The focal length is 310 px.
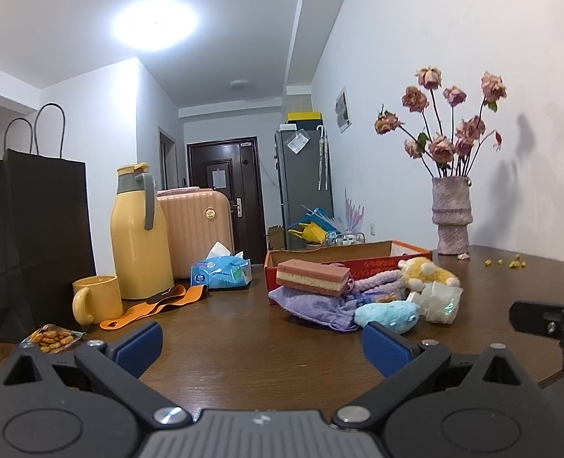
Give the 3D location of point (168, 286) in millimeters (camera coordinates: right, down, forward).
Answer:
(-265, 132, 689)

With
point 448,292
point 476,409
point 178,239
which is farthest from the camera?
point 178,239

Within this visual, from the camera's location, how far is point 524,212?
29.27 inches

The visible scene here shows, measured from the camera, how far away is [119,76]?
8.920 ft

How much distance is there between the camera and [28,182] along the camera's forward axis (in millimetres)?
392

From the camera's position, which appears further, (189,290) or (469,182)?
(469,182)

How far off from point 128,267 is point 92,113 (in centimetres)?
295.6

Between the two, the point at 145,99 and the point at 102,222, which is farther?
the point at 145,99

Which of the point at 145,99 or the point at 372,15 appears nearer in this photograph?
the point at 372,15

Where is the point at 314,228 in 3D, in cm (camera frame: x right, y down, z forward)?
(30.9, -0.7, 301.6)

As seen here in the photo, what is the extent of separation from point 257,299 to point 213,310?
92mm

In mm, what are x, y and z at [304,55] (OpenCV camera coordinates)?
(258, -1869, 3000)

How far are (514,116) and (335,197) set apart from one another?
2556 millimetres

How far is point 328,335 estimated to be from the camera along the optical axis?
1.313 ft

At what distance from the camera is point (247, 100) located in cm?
469.8

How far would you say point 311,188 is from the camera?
3.39 meters

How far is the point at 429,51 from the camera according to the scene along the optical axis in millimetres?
1104

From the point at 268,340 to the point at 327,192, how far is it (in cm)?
308.9

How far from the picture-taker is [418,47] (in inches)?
46.13

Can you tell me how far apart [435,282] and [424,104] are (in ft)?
1.87

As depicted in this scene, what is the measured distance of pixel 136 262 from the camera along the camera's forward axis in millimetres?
630

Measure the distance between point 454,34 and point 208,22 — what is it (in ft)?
7.60

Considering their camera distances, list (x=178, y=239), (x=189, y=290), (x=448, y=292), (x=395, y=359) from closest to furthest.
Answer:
(x=395, y=359) → (x=448, y=292) → (x=189, y=290) → (x=178, y=239)
